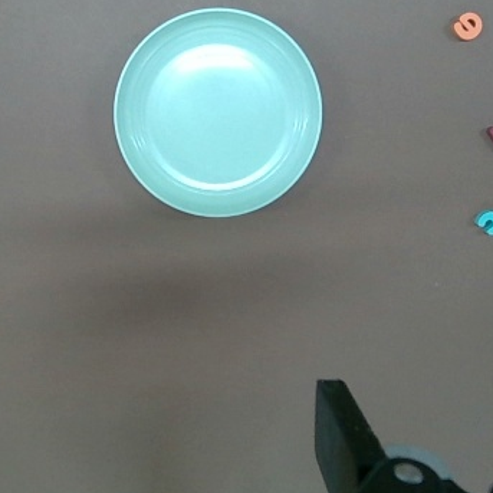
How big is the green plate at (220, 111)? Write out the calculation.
True span ~ 19.9 cm
Edge pixels: (112, 112), (322, 112)
Apparent span = 322 - 112 = 210 px
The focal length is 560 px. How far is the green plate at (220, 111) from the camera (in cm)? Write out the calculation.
Depth = focal length * true span / apparent span = 560 * 19.9 / 210 = 53.1 cm
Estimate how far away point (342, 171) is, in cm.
56.3
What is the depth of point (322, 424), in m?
0.14
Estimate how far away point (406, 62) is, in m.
0.55
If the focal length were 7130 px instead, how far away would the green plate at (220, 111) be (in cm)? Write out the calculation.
Depth = focal length * true span / apparent span = 7130 * 19.9 / 210 = 675.7 cm
